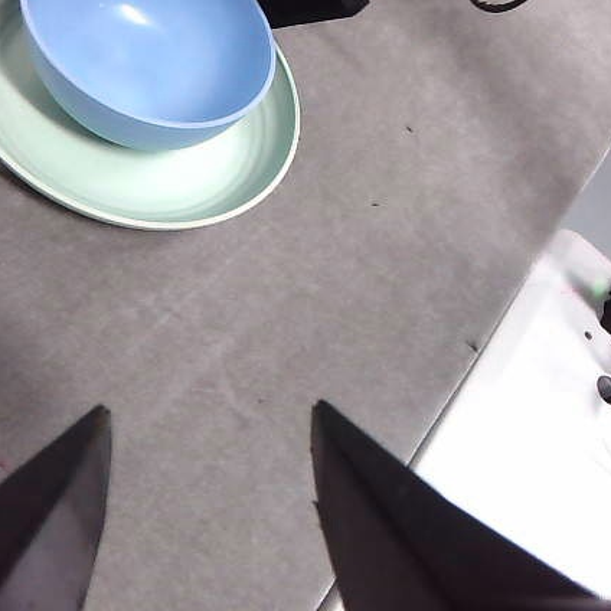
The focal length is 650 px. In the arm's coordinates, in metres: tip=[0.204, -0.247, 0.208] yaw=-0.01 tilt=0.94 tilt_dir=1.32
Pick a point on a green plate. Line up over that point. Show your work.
Green plate: pixel (201, 185)
Where the gripper would land: (76, 556)
Offset right in the picture ≈ 0.048 m
Offset up in the picture ≈ 0.197 m
Picture right, in the arm's axes = (cos(yaw), sin(yaw)) = (cos(-0.01), sin(-0.01)) = (1.000, -0.010)
Picture up, in the arm's axes = (-sin(yaw), cos(yaw)) = (0.010, 1.000)
Move = offset right · picture right + offset up · picture up = 0.048 · (1.000, -0.010) + 0.197 · (0.010, 1.000) = (0.050, 0.197) m
New position = tip + move = (0.204, -0.247) + (0.050, 0.197) = (0.254, -0.050) m
Length of the move = √(0.050² + 0.197²) = 0.203 m
Already lined up (within 0.02 m)? 0.203 ≥ 0.02, so no
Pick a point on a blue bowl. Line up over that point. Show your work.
Blue bowl: pixel (153, 41)
Where the gripper would land: (76, 556)
Offset right in the picture ≈ 0.012 m
Offset up in the picture ≈ 0.289 m
Picture right, in the arm's axes = (cos(yaw), sin(yaw)) = (cos(-0.01), sin(-0.01)) = (1.000, -0.010)
Picture up, in the arm's axes = (-sin(yaw), cos(yaw)) = (0.010, 1.000)
Move = offset right · picture right + offset up · picture up = 0.012 · (1.000, -0.010) + 0.289 · (0.010, 1.000) = (0.015, 0.289) m
New position = tip + move = (0.204, -0.247) + (0.015, 0.289) = (0.219, 0.042) m
Length of the move = √(0.015² + 0.289²) = 0.289 m
Already lined up (within 0.02 m)? 0.289 ≥ 0.02, so no
